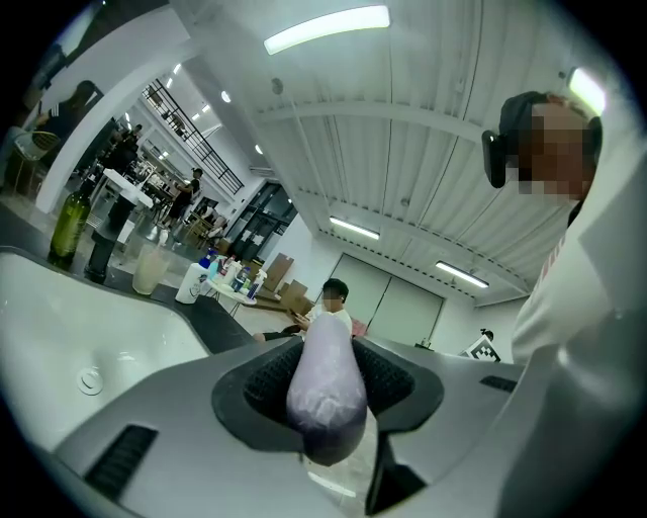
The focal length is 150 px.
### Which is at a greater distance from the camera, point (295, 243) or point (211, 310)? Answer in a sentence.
Out of point (295, 243) and point (211, 310), the one further from the camera is point (295, 243).

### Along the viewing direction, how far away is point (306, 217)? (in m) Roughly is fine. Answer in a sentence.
Point (306, 217) is at a depth of 4.4 m.

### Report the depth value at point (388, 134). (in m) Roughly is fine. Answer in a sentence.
Point (388, 134) is at a depth of 1.4 m.

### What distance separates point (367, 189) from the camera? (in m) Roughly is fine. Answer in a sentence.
Point (367, 189) lies at roughly 2.5 m from the camera.

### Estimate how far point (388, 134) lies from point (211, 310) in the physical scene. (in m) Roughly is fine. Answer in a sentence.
The 3D distance between point (211, 310) and point (388, 134) comes to 2.2 m.

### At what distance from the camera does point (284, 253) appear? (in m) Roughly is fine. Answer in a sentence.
The depth of point (284, 253) is 5.3 m.

